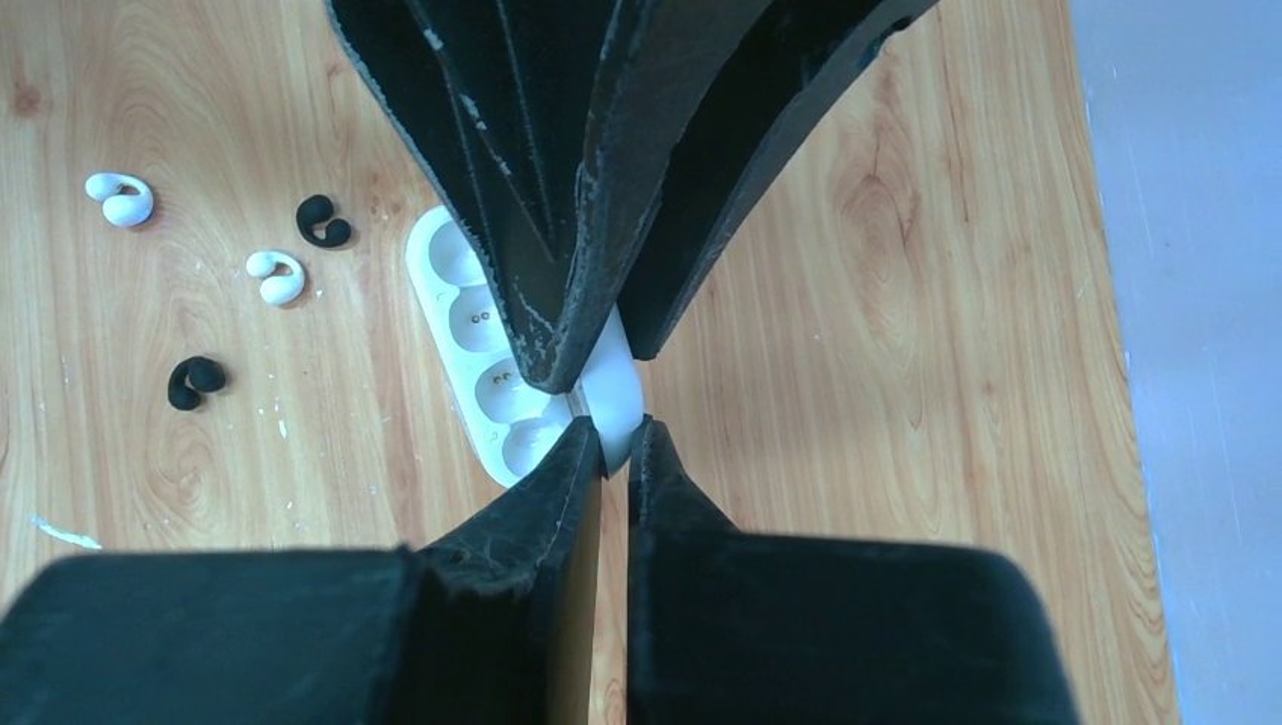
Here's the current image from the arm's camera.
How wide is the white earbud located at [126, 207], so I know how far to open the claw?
22 millimeters.

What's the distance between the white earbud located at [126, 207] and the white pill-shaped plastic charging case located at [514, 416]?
282 millimeters.

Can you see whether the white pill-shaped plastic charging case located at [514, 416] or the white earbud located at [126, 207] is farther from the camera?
The white earbud.

